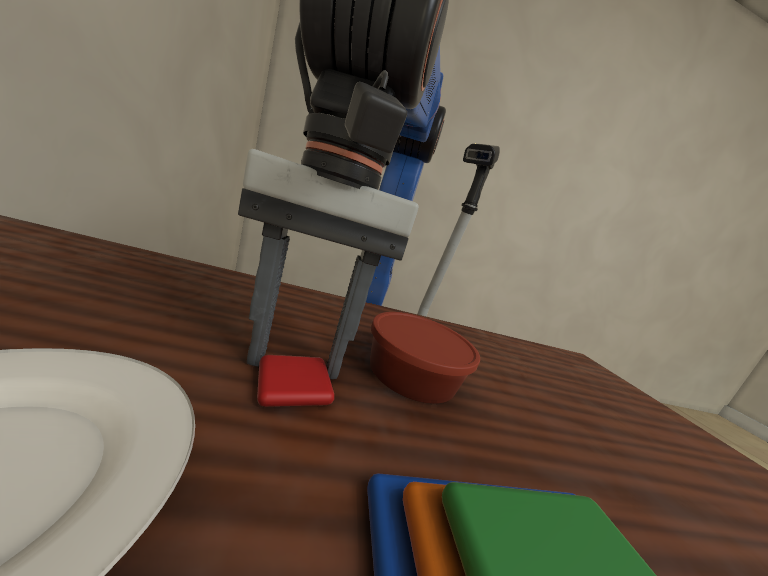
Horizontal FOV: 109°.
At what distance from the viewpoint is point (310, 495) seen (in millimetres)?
157

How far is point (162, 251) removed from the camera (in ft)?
3.32

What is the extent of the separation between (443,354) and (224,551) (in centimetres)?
20.9

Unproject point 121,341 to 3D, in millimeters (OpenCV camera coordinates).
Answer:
(-220, 45, 228)

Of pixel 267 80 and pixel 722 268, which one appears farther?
pixel 722 268

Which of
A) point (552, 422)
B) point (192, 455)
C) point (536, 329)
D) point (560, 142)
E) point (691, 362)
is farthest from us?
point (691, 362)

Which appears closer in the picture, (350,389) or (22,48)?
(350,389)

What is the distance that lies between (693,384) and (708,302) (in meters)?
0.93

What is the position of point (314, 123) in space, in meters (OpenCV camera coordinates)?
(-0.048, -0.113, 0.188)

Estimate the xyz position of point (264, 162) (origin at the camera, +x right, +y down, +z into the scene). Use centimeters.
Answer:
(-8.4, -8.8, 19.1)

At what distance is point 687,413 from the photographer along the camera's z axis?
9.079ft

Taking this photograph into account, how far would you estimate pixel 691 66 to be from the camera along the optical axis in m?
1.89

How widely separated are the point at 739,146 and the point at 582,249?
55.28 inches

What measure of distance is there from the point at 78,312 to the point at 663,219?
128.16 inches

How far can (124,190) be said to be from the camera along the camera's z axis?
77.0cm

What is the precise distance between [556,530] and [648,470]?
0.24m

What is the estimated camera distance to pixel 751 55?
1922 millimetres

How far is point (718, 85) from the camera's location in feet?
6.40

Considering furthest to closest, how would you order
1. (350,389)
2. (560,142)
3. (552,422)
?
1. (560,142)
2. (552,422)
3. (350,389)

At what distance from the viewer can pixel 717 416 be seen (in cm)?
295.1

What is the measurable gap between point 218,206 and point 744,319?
4.57 meters

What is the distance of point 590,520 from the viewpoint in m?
0.15

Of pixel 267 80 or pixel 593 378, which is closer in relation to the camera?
pixel 593 378
